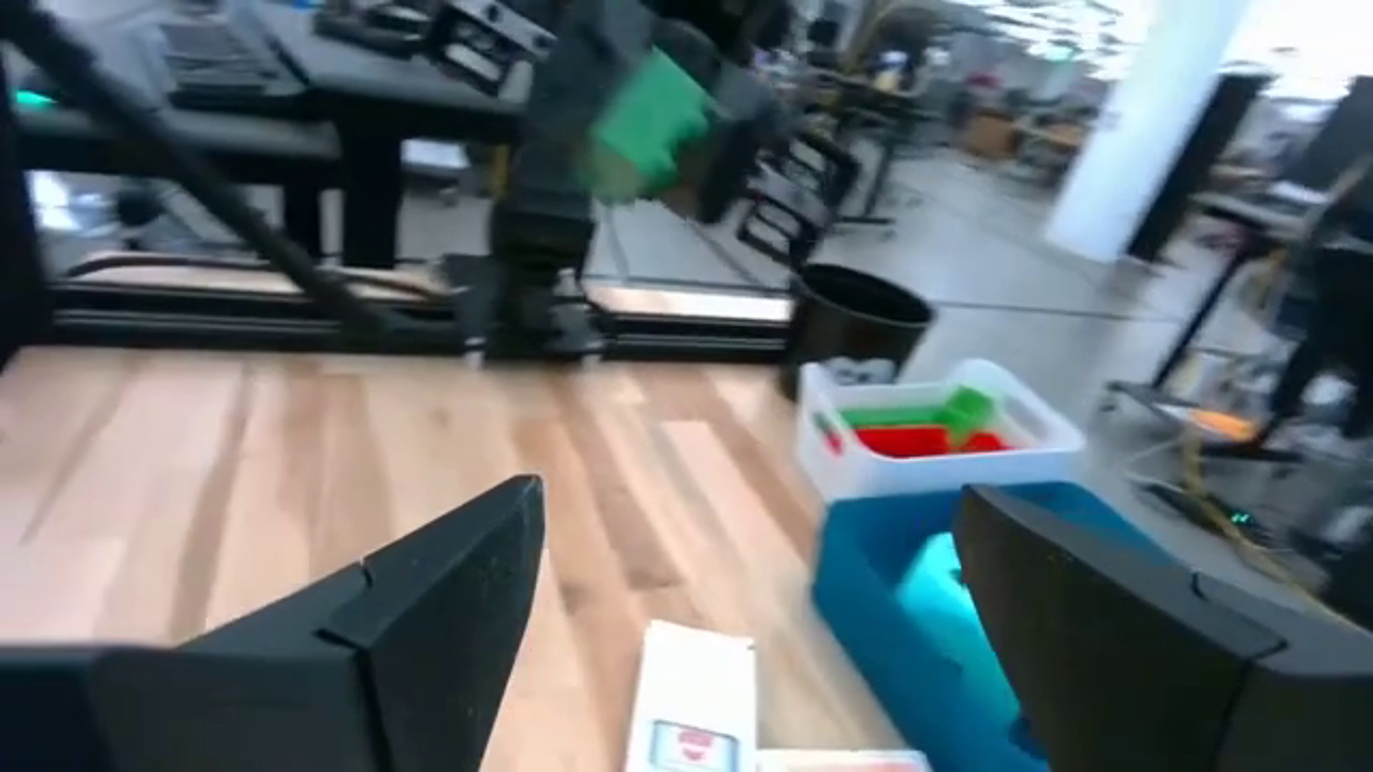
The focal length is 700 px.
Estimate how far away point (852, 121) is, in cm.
501.2
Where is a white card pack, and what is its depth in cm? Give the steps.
Position in the image: (694, 721)
Opposite edges: (636, 694), (755, 711)
Size in pixels = √((755 - 636)² + (711 - 694)²) = 120 px
Actual size ≈ 6.1 cm
Depth = focal length · actual size / size in pixels = 700 · 6.1 / 120 = 35.6 cm
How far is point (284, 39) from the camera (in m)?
0.979
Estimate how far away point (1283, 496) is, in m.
2.920
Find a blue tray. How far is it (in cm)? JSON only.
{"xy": [880, 528], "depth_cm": 47.4}
